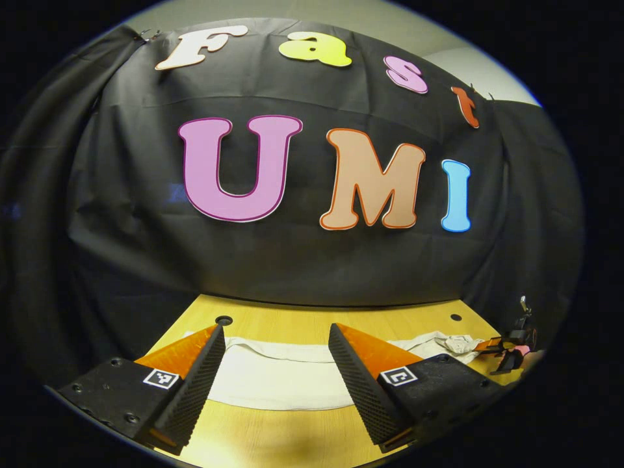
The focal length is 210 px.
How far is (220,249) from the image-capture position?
0.53 metres

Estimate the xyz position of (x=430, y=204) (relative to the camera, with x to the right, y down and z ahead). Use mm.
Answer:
(364, -101, 554)

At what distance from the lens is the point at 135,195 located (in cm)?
43.0

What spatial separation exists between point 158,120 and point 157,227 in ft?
1.19

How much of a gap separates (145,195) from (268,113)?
428 mm

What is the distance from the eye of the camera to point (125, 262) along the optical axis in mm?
443

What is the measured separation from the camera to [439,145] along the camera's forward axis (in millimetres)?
505

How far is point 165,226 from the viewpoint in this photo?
1.567 feet

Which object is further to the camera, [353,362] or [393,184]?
[393,184]

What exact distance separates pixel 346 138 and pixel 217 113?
343mm

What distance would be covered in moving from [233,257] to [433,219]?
2.001ft

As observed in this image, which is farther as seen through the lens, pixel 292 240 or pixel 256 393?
pixel 292 240

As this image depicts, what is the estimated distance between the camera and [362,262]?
0.58 meters

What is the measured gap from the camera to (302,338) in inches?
19.36

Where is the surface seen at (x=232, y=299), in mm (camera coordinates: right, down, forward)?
(-258, 251, 622)

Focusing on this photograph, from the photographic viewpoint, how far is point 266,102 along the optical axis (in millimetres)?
431

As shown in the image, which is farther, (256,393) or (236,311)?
(236,311)
